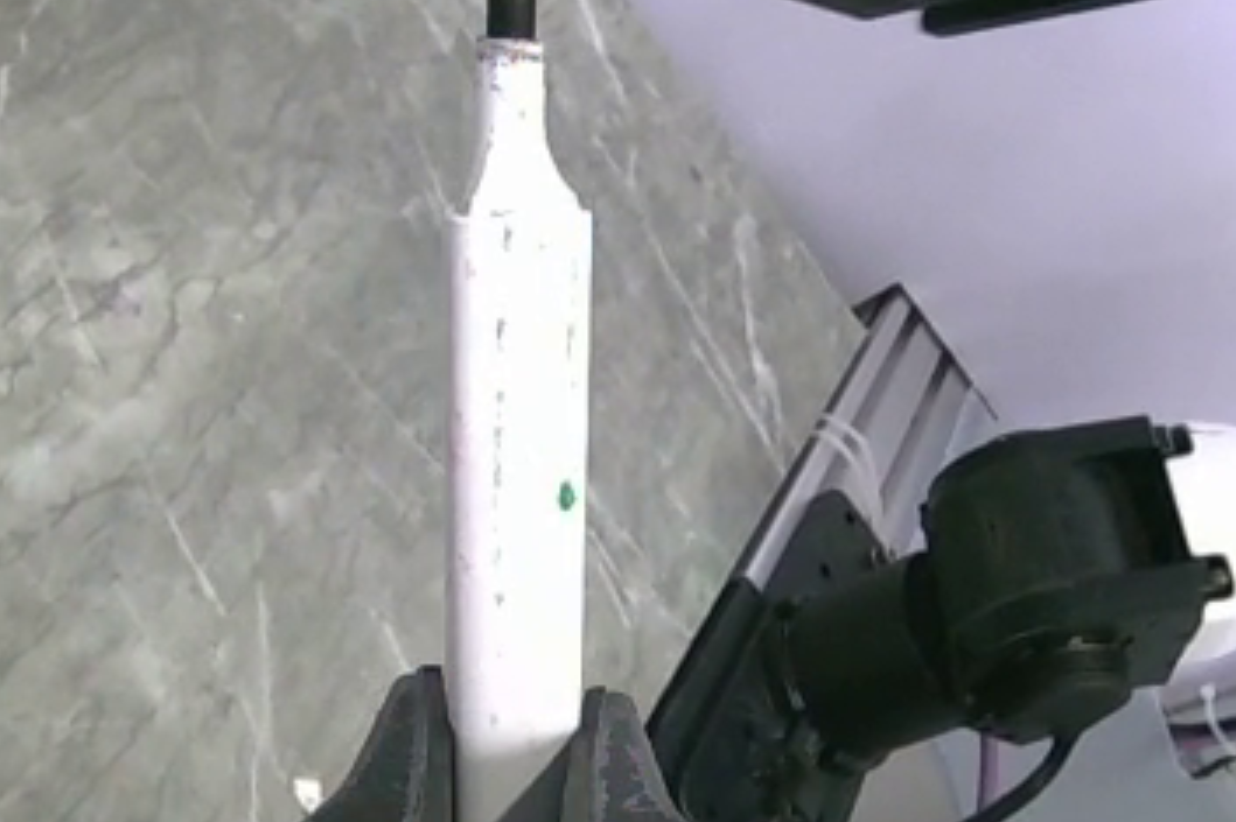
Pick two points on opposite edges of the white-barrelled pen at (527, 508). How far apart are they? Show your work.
Physical size ≈ 1.1 cm
Endpoints: (454, 508), (584, 509)
Size in pixels = √((584 - 454)² + (509 - 508)²) = 130 px
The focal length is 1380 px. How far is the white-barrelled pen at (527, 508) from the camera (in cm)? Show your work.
Distance from the camera = focal length · physical size / size in pixels = 1380 · 1.1 / 130 = 11.7 cm
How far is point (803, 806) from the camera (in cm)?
46.9
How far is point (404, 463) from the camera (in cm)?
41.2
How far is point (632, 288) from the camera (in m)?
0.541
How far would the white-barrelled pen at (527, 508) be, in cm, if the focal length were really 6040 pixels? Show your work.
Distance from the camera = focal length · physical size / size in pixels = 6040 · 1.1 / 130 = 51.1 cm
